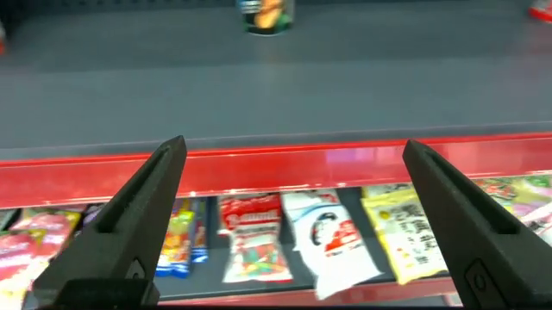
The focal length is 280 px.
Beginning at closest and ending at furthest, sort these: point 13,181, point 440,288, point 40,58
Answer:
point 13,181
point 40,58
point 440,288

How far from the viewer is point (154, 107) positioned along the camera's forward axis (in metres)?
0.25

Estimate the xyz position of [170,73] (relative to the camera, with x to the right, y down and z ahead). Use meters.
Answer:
(-0.109, -0.088, 0.291)

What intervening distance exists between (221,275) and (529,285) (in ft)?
1.72

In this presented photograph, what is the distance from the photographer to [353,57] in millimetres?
303

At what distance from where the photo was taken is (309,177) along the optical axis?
22.8 cm

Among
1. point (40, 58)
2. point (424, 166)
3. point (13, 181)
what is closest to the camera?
point (424, 166)

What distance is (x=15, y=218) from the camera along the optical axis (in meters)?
0.59

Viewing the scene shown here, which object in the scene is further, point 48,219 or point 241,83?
point 48,219

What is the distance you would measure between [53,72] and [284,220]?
0.45 meters

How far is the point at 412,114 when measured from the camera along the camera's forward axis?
0.24m

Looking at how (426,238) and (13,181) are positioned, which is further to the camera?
(426,238)

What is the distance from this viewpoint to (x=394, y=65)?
11.40 inches

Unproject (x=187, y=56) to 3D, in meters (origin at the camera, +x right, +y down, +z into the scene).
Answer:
(-0.098, -0.114, 0.313)

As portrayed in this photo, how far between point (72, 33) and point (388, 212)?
615 mm

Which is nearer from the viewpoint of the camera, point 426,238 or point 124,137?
point 124,137

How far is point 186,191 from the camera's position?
229mm

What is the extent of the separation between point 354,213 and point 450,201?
1.790ft

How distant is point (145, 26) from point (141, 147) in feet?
0.76

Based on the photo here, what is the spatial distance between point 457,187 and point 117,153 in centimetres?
22.5

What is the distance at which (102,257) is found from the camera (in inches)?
2.75

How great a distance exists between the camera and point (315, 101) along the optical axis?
0.832 ft

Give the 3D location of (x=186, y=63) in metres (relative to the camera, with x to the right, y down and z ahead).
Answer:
(-0.096, -0.103, 0.303)
